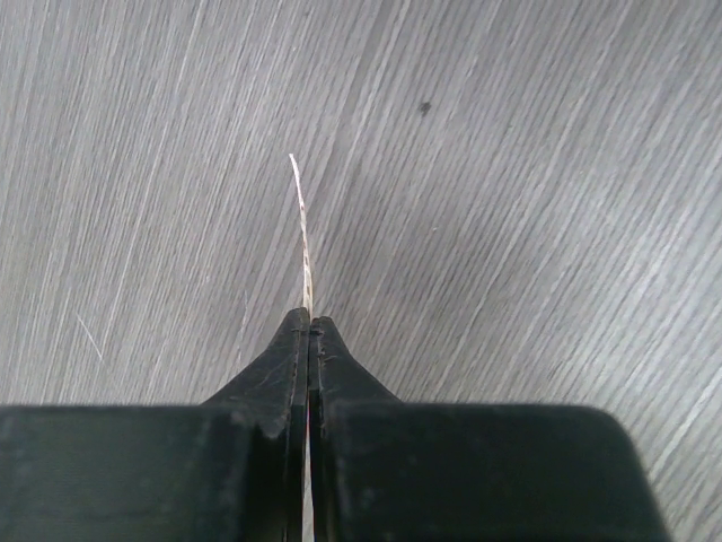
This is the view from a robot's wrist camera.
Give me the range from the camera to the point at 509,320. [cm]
Around 17.1 centimetres
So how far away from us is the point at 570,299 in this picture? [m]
Around 0.164 metres
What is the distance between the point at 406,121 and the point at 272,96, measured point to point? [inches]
Around 2.3 inches
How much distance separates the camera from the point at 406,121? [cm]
Around 17.8 centimetres
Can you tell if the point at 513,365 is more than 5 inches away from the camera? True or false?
True
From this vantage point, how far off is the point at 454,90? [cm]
Around 17.2 centimetres
